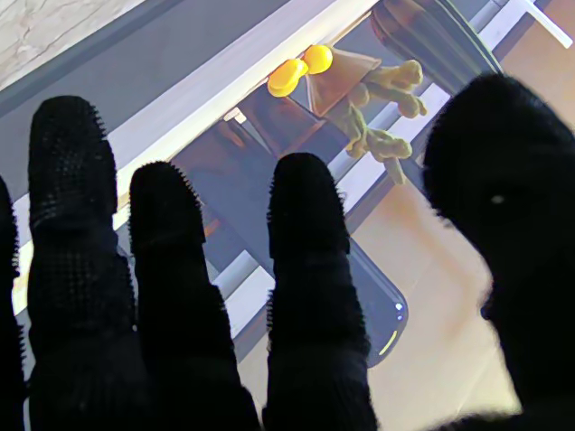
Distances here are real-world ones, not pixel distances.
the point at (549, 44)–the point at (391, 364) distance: 49.2 cm
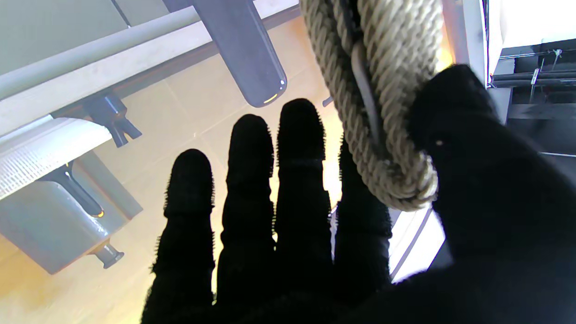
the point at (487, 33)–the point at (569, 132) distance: 315.9 cm
